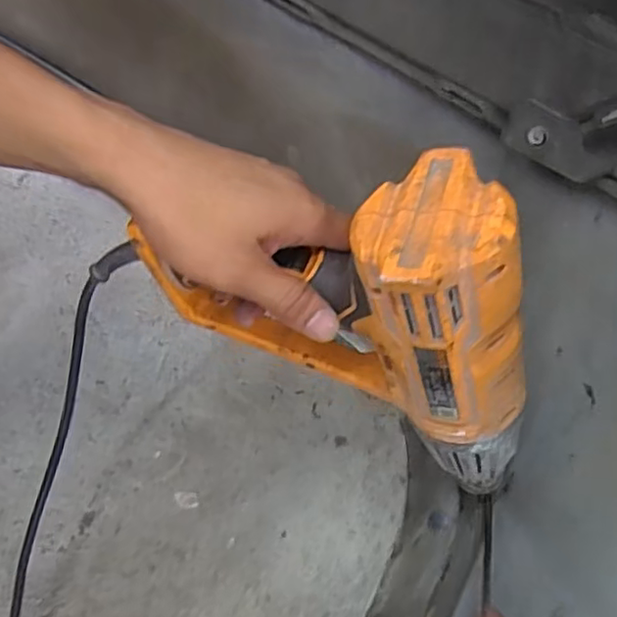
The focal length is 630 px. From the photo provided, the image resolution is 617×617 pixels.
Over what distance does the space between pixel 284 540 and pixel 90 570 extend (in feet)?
0.51

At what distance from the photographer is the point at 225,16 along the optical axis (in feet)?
1.66

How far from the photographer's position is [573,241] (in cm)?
37.8

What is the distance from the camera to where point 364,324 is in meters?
0.32

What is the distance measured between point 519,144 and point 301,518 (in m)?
0.34

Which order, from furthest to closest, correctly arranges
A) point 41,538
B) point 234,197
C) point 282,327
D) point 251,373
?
point 251,373
point 41,538
point 282,327
point 234,197

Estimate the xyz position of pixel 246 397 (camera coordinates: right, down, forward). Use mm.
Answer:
(-57, 81, 575)

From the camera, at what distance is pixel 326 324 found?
0.32m

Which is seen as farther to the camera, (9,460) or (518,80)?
(9,460)

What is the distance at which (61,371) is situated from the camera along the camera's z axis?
1.944ft

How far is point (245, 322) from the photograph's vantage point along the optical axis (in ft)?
1.17

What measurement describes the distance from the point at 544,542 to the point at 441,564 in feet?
0.26

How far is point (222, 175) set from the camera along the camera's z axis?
0.29m

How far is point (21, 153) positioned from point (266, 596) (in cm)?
37.2

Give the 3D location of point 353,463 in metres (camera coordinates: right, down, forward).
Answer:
(0.038, 0.133, 0.539)

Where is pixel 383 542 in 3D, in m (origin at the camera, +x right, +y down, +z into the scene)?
(0.061, 0.190, 0.513)

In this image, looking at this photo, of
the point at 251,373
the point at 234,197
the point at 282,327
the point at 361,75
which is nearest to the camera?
the point at 234,197

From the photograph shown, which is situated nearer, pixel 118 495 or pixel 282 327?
pixel 282 327

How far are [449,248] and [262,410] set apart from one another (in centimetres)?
35.0

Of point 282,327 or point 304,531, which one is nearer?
point 282,327

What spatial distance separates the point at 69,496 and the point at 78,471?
0.02 meters

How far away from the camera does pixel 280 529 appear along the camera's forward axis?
51.7cm

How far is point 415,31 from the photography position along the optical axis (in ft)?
1.28
